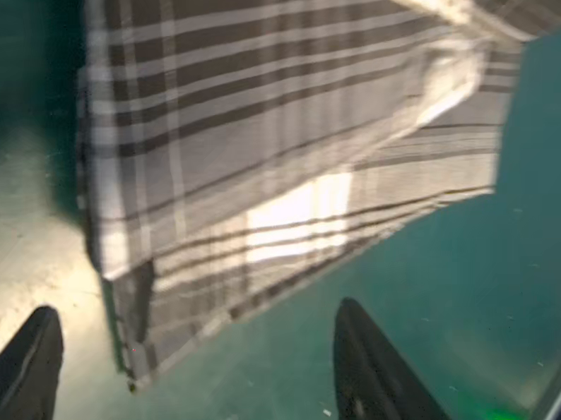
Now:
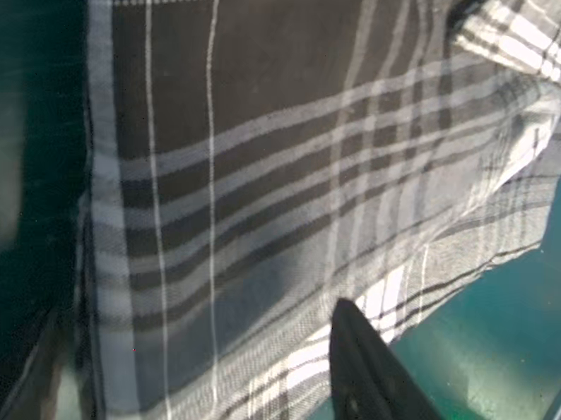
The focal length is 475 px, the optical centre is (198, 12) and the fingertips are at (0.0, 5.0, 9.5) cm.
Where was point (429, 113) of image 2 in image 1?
[343, 33]
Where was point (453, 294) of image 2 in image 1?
[404, 218]
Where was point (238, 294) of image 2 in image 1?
[194, 148]
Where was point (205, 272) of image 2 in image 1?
[167, 122]
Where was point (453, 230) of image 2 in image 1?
[398, 160]
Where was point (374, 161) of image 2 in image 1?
[300, 67]
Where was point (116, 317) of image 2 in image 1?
[105, 147]
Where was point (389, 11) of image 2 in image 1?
out of view
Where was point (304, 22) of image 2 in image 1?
out of view
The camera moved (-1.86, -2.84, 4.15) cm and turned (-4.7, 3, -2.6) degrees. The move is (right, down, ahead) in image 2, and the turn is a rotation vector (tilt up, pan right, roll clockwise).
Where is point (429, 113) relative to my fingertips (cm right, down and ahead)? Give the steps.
In image 1: (343, 33)
Lens distortion: small
Corrected for the turn = (343, 33) rotated by (4.7, -3, 2.6) degrees = (316, 0)
Disparity in x = 316 - 429 = -113 px
Pixels from centre = 316 - 198 = 118 px
Depth = (focal length * move right - pixels from centre * move ahead) / disparity = (475 * (-1.86) - 118 * 4.15) / (-113) = (-883.5 - 489.7) / (-113) = -1373.2 / (-113) = 12.2 cm
Right of the camera ~ 5.9 cm
Down from the camera ~ 2.4 cm
From the fingertips = (right, down, depth) - fingertips = (5.9, 2.4, 12.2) - (0.0, 5.0, 9.5) = (5.9, -2.6, 2.7) cm
Would the fingertips close on that exact spot? no
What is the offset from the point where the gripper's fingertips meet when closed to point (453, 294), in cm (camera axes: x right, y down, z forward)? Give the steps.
In image 1: (404, 218)
Lens distortion: small
Corrected for the turn = (404, 218) rotated by (4.7, -3, 2.6) degrees = (361, 178)
Disparity in y = 178 - 294 = -116 px
Pixels from centre = 178 - 12 = 166 px
Depth = (focal length * move down - pixels from centre * move ahead) / disparity = (475 * (-2.84) - 166 * 4.15) / (-116) = (-1349 - 688.9) / (-116) = -2037.9 / (-116) = 17.6 cm
Right of the camera ~ 9.5 cm
Down from the camera ~ 9.8 cm
From the fingertips = (right, down, depth) - fingertips = (9.5, 9.8, 17.6) - (0.0, 5.0, 9.5) = (9.5, 4.8, 8.1) cm
Would the fingertips close on that exact spot? no
